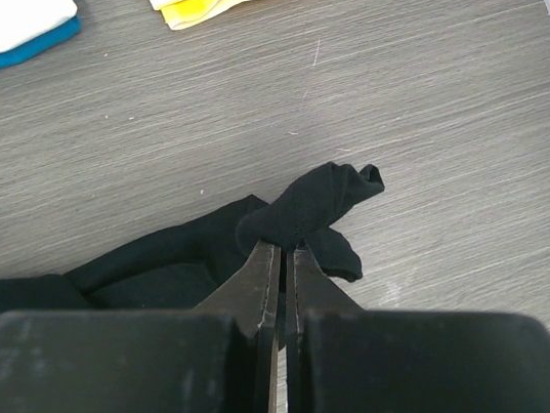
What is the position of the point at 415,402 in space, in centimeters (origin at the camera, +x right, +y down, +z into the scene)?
(1.1, 1.5, 3.0)

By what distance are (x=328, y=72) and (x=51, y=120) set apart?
0.249 metres

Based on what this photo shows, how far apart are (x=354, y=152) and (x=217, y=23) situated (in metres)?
0.173

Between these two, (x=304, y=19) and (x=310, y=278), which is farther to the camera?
(x=304, y=19)

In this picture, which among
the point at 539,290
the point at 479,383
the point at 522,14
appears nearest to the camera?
the point at 479,383

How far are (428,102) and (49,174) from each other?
343 mm

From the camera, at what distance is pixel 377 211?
35.2 centimetres

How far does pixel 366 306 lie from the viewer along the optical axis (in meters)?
0.342

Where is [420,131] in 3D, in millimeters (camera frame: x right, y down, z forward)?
(133, -69, 361)

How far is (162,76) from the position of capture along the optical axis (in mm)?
361

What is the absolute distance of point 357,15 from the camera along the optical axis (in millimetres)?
372

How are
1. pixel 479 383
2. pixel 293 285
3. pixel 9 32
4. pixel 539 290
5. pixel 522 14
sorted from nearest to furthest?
pixel 479 383 < pixel 293 285 < pixel 9 32 < pixel 539 290 < pixel 522 14

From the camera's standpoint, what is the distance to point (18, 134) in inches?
13.85

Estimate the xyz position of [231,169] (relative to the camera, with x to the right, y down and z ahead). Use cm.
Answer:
(-3.7, -3.2, 35.3)

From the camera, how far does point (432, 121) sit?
0.362 meters

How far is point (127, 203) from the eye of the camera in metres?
0.348

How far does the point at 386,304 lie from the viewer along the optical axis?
1.126 feet

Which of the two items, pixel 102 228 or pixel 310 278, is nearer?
pixel 310 278

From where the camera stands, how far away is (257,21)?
0.369m

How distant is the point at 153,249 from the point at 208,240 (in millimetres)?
42

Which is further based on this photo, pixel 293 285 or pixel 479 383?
pixel 293 285

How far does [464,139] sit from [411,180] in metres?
0.065

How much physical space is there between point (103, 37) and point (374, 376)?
405 mm
